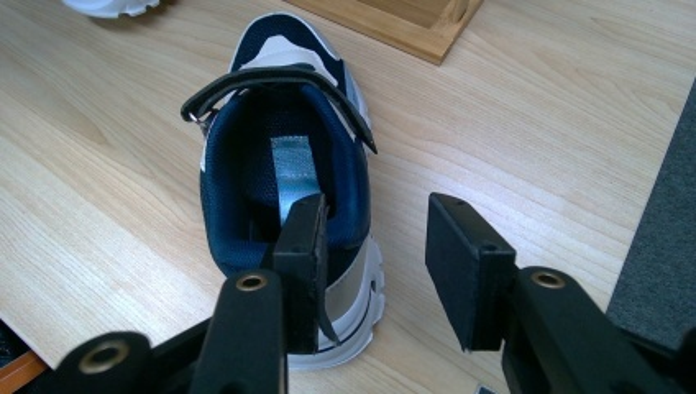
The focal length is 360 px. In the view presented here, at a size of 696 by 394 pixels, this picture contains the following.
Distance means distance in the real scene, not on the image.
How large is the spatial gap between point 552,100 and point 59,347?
357 millimetres

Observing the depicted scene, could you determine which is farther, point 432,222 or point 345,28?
point 345,28

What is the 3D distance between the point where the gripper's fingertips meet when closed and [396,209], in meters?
0.12

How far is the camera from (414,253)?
0.22m

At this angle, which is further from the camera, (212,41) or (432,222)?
(212,41)

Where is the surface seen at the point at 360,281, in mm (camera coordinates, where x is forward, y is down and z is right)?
(170, 40, 6)

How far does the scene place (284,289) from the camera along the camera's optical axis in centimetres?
7.2

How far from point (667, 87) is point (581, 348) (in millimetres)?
293

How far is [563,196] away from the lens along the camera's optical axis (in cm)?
22.6

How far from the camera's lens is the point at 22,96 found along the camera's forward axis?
287mm

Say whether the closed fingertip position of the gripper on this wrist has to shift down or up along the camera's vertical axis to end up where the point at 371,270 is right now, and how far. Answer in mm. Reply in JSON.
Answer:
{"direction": "down", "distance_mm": 32}

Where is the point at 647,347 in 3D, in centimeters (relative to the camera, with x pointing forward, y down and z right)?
(6.1, 2.6, 5.1)

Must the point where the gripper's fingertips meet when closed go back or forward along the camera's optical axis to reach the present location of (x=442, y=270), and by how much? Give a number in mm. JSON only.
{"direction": "back", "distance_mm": 22}

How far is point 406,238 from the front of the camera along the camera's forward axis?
22.2 centimetres

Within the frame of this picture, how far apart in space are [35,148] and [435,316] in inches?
12.20

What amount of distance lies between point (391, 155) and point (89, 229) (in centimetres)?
21.0

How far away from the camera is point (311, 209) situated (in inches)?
3.71

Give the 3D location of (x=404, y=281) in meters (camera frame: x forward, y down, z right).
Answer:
(0.213, 0.051, 0.034)

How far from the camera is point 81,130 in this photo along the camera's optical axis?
27.0 cm

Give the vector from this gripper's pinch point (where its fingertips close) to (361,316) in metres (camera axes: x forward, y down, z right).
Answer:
(0.063, 0.052, -0.002)

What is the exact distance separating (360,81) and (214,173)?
0.16 meters

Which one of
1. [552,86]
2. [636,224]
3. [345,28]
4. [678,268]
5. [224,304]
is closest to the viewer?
[224,304]

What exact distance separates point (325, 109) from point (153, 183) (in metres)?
0.16

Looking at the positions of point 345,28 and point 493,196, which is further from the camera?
point 345,28

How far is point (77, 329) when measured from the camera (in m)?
0.21

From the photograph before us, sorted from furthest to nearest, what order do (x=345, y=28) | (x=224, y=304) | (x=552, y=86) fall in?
(x=345, y=28), (x=552, y=86), (x=224, y=304)

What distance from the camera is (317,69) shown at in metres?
0.20
